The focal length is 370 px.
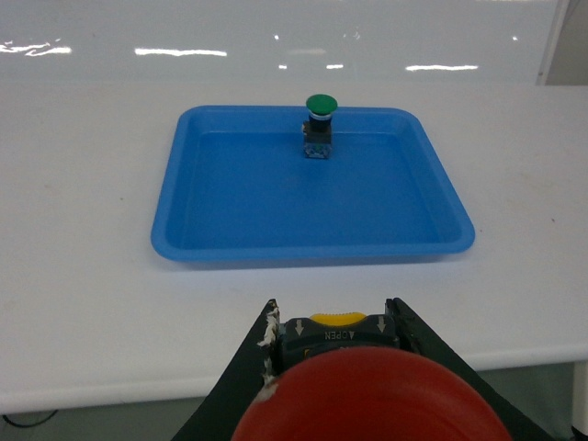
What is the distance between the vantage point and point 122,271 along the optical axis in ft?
1.182

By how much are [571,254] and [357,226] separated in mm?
241

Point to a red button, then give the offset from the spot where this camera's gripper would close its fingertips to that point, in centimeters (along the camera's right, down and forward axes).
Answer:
(368, 399), offset (0.3, 0.6, -3.7)

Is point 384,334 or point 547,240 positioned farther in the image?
point 547,240

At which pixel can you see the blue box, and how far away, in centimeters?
(229, 246), 38.3 centimeters

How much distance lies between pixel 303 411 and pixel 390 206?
0.397 m

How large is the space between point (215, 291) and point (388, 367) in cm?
30.1

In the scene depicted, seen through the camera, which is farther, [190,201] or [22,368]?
[190,201]

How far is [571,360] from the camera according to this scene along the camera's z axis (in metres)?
0.342

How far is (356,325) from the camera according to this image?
8.8 centimetres

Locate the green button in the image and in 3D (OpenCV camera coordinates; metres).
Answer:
(320,124), at (0.022, -0.130, 0.453)

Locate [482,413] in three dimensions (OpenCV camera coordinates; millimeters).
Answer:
(31, 31, 64)

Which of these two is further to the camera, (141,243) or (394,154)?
(394,154)

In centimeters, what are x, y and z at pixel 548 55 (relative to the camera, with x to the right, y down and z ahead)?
(45.0, -32.3, 67.7)

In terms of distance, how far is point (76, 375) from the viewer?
0.297 meters

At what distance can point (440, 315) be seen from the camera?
35.3 cm

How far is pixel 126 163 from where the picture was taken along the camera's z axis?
0.466 meters

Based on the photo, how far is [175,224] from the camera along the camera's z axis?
0.380 metres

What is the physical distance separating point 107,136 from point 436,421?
54.5 centimetres

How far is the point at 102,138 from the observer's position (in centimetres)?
49.7
